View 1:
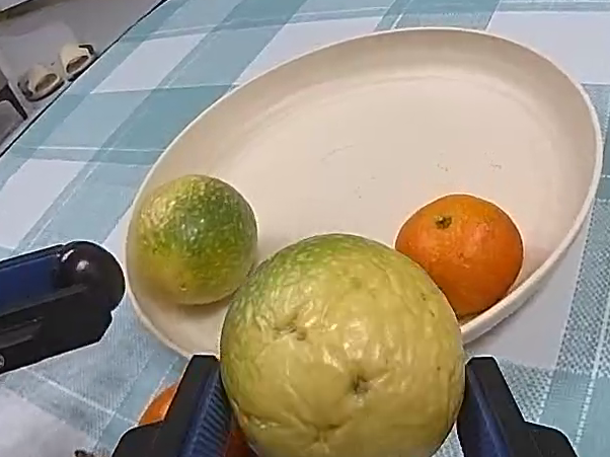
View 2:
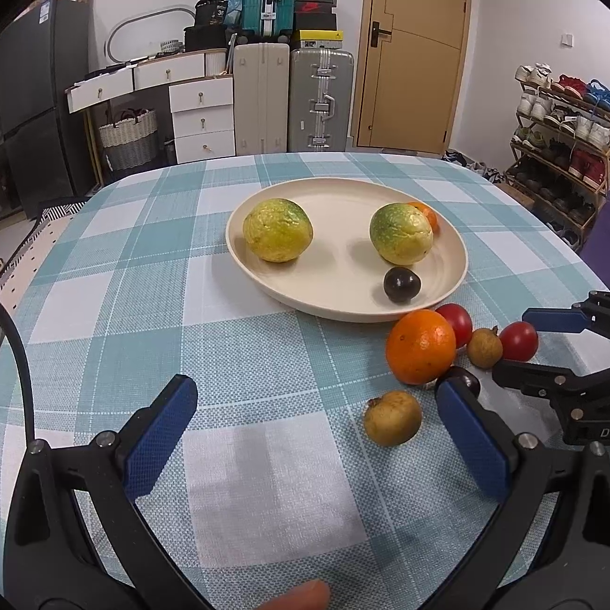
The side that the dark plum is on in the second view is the right.
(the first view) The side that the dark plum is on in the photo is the left.
